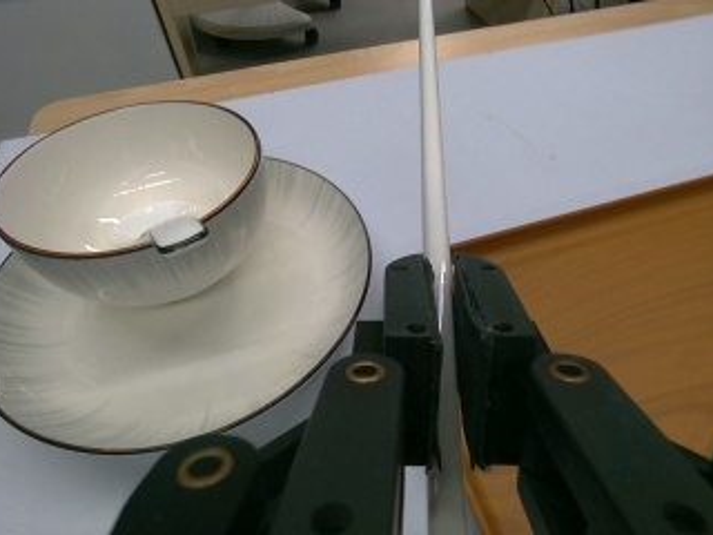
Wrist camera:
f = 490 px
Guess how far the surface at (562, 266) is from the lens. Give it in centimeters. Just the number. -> 25.6
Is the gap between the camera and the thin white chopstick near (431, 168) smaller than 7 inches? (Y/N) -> Y
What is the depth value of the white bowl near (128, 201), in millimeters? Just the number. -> 261
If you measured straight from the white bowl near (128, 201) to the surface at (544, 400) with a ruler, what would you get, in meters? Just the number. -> 0.250
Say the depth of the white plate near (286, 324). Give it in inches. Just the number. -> 9.4
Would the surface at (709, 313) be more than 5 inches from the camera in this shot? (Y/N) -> Y
